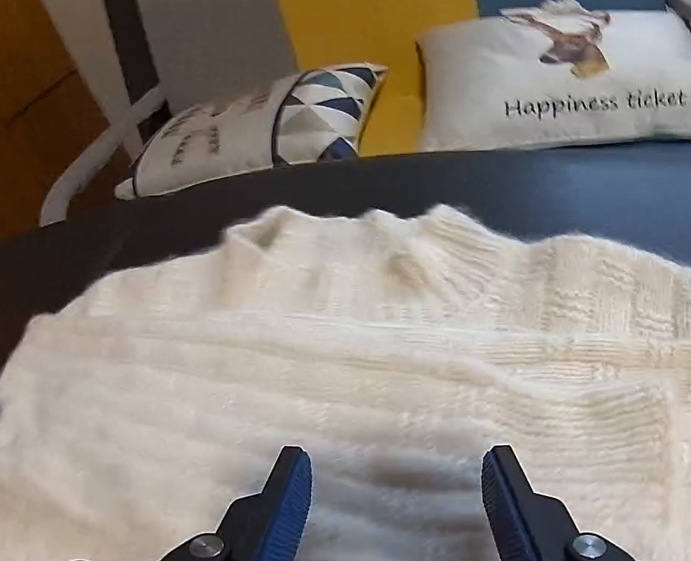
pixel <657, 355> camera range: 14 centimeters
the cream knit sweater at <401, 410> distance from viewpoint: 16 centimeters
pixel <392, 421> vs pixel <121, 444> nearer camera: Pixel <392, 421>
distance from camera to pixel <90, 86>: 142 centimeters
